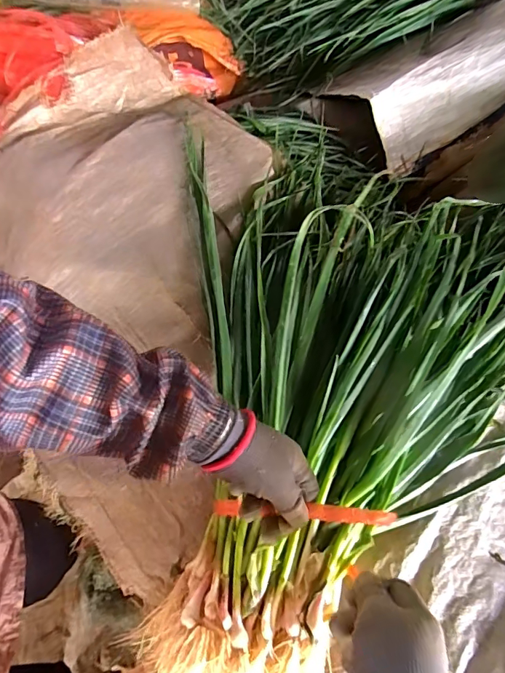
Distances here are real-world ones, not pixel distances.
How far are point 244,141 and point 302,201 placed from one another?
0.132 meters

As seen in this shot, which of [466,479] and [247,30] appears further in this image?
[247,30]

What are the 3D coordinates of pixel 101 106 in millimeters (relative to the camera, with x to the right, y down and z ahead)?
(-237, -362, 664)

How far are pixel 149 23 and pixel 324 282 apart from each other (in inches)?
22.80

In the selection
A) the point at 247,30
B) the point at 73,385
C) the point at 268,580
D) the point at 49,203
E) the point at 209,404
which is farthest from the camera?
the point at 247,30

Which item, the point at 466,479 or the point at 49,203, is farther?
the point at 49,203

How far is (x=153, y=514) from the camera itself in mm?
527

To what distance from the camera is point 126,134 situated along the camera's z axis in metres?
0.626

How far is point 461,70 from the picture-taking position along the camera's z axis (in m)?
0.656

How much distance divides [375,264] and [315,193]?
151mm

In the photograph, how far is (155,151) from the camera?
0.619 metres

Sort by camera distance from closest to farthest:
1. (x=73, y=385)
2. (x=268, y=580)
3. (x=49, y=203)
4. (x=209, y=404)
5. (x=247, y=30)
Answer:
1. (x=73, y=385)
2. (x=209, y=404)
3. (x=268, y=580)
4. (x=49, y=203)
5. (x=247, y=30)

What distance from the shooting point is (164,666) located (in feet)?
1.352

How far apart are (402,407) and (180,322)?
0.308m

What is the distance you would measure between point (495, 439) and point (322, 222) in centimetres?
36.3

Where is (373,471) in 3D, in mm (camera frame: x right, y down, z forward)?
(125, 138, 432)

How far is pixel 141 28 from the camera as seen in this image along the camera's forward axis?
707 mm

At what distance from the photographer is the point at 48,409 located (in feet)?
0.966

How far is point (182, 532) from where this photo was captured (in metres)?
0.520

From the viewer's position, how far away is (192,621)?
417 millimetres

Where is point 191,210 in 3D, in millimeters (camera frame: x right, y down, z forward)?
(-86, -176, 588)

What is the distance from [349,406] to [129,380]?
25.5 centimetres

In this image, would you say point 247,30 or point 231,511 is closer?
point 231,511
